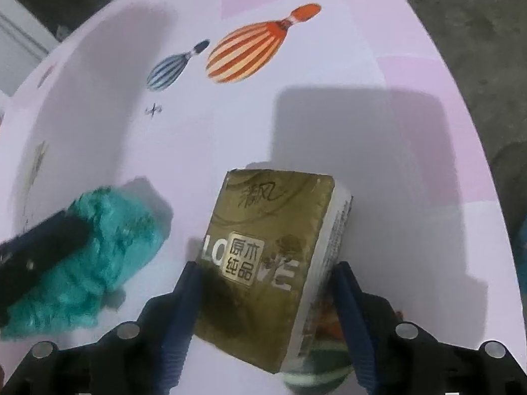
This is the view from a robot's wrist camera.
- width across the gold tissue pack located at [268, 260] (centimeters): 5.2
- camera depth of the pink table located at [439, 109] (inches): 5.6
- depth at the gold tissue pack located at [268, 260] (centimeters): 10.8
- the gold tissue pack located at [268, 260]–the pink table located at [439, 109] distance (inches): 4.6
